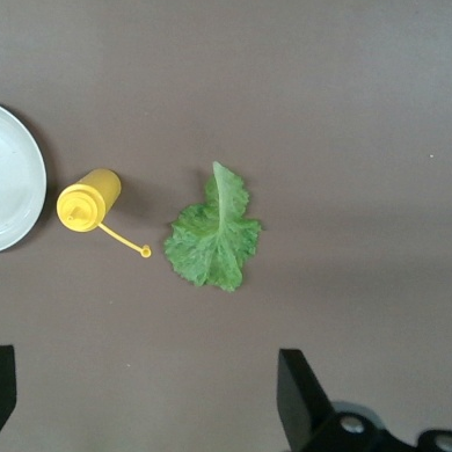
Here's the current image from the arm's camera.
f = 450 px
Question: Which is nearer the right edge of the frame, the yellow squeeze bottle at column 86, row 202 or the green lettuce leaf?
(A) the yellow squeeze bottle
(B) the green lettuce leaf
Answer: (B)

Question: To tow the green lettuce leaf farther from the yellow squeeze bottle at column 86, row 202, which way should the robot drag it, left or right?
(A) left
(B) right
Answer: (B)

